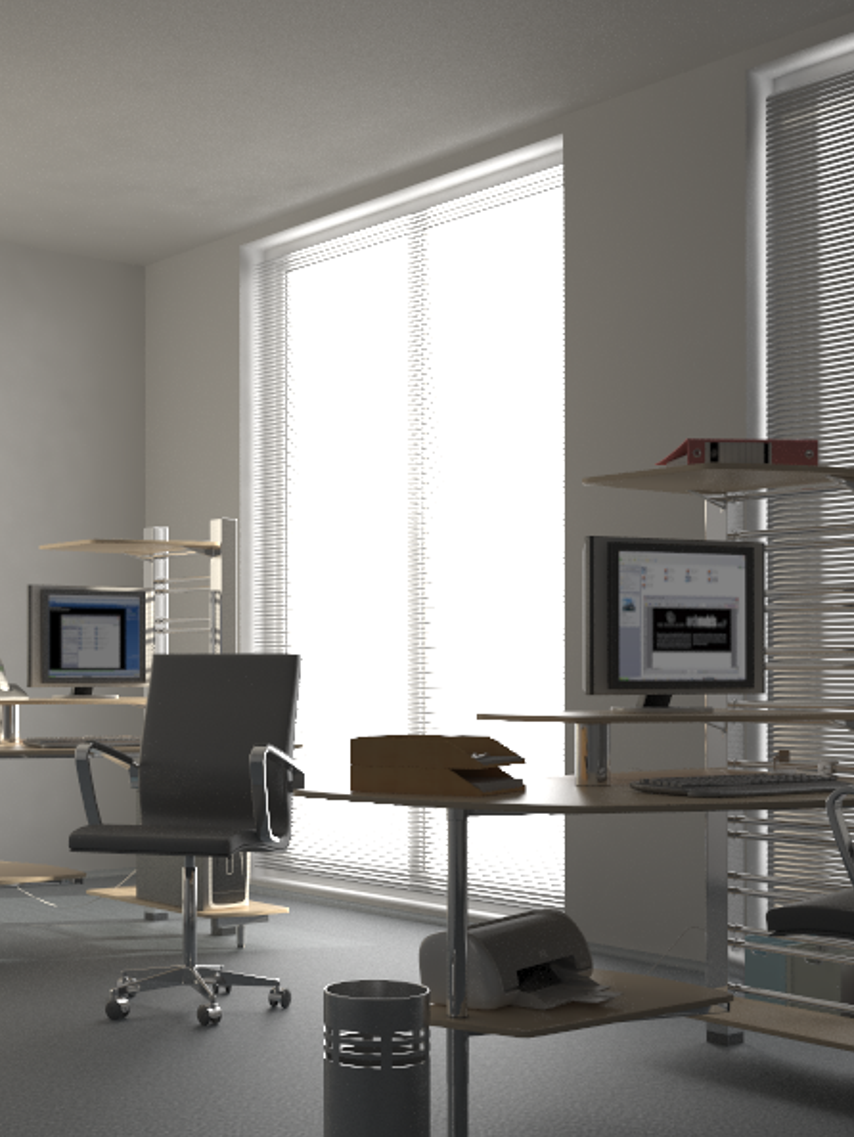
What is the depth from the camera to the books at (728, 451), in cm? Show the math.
Edges: (671, 451), (818, 452)
True size across the line of sight ≈ 36.2 cm
Size in pixels = sqrt((818 - 671)^2 + (452 - 451)^2) = 147 px
Focal length ≈ 1700 px
Distance from the camera = focal length * true size / size in pixels = 1700 * 36.2 / 147 = 418.6 cm
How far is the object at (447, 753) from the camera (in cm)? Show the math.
Edges: (350, 755), (521, 756)
True size across the line of sight ≈ 37.0 cm
Size in pixels = sqrt((521 - 350)^2 + (756 - 755)^2) = 171 px
Distance from the camera = focal length * true size / size in pixels = 1700 * 37.0 / 171 = 367.8 cm
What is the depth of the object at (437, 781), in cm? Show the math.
Edges: (350, 780), (524, 783)
True size across the line of sight ≈ 37.5 cm
Size in pixels = sqrt((524 - 350)^2 + (783 - 780)^2) = 174 px
Distance from the camera = focal length * true size / size in pixels = 1700 * 37.5 / 174 = 366.4 cm
